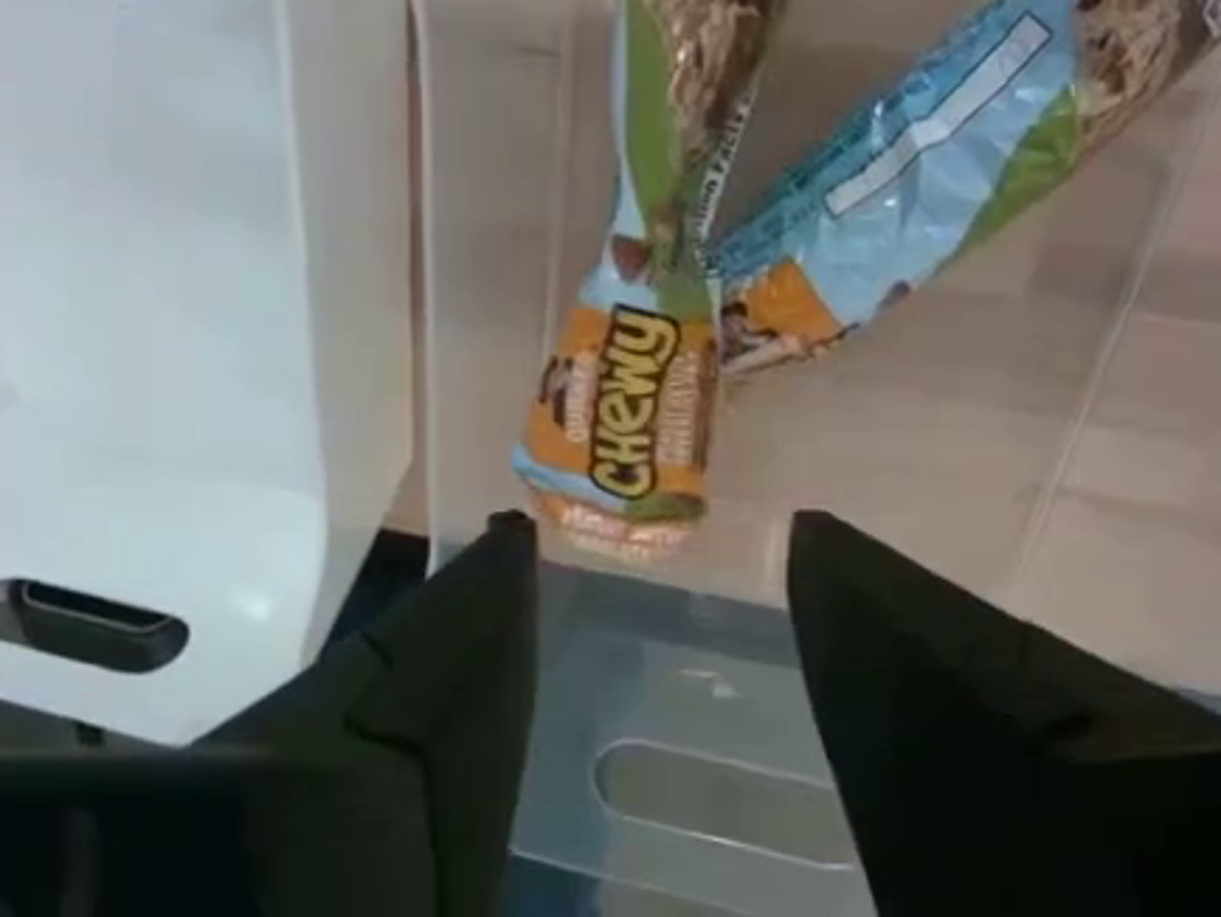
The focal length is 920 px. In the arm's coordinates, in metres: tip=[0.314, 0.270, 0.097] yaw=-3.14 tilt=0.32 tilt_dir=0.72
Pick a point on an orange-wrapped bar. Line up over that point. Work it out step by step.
Orange-wrapped bar: at (645, 367)
Spot straight below the gripper: (747, 304)
Offset right in the picture ≈ -0.015 m
Offset up in the picture ≈ -0.003 m
Picture right, in the arm's axes = (cos(yaw), sin(yaw)) = (cos(-3.14), sin(-3.14)) = (-1.000, -0.002)
Picture up, in the arm's axes = (-sin(yaw), cos(yaw)) = (0.002, -1.000)
Move = offset right × picture right + offset up × picture up = -0.015 × (-1.000, -0.002) + (-0.003) × (0.002, -1.000) = (0.015, 0.003) m
Goal = tip + move = (0.314, 0.270) + (0.015, 0.003) = (0.329, 0.273) m
Distance to move = √(0.015² + 0.003²) = 0.015 m
Lined up before the move (within 0.02 m)? 0.015 < 0.02, so yes
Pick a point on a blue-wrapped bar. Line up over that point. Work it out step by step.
Blue-wrapped bar: at (972, 113)
Spot straight below the gripper: (747, 304)
Offset right in the picture ≈ 0.032 m
Offset up in the picture ≈ 0.035 m
Picture right, in the arm's axes = (cos(yaw), sin(yaw)) = (cos(-3.14), sin(-3.14)) = (-1.000, -0.002)
Picture up, in the arm's axes = (-sin(yaw), cos(yaw)) = (0.002, -1.000)
Move = offset right × picture right + offset up × picture up = 0.032 × (-1.000, -0.002) + 0.035 × (0.002, -1.000) = (-0.032, -0.035) m
Goal = tip + move = (0.314, 0.270) + (-0.032, -0.035) = (0.282, 0.235) m
Distance to move = √((-0.032)² + (-0.035)²) = 0.047 m
Lined up before the move (within 0.02 m)? 0.047 ≥ 0.02, so no
